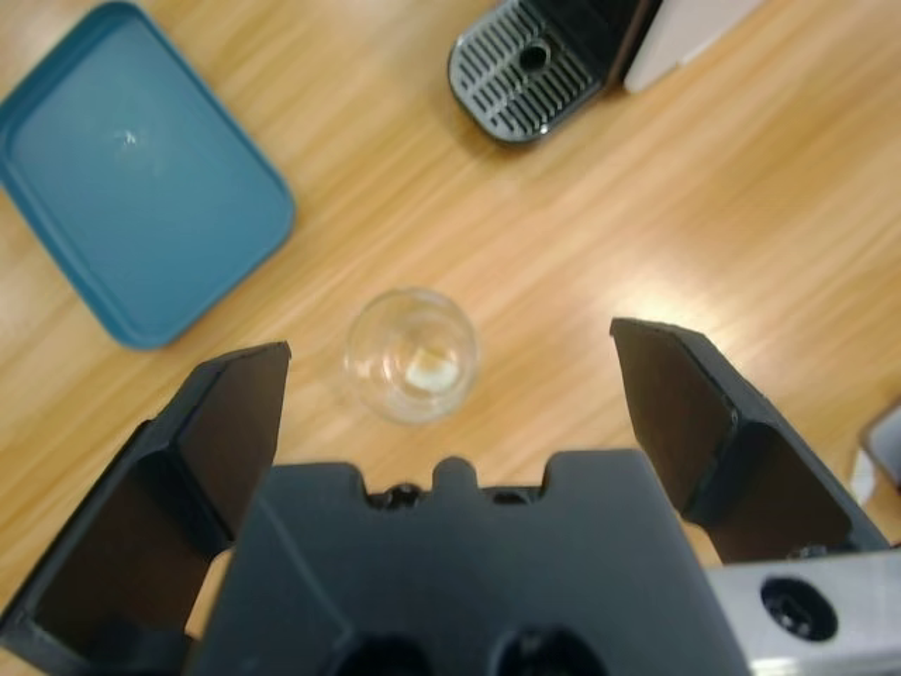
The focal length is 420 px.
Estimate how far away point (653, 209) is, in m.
0.283
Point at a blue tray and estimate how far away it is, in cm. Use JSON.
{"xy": [130, 169], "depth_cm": 30.3}
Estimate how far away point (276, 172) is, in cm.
29.0
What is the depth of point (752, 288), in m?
0.280
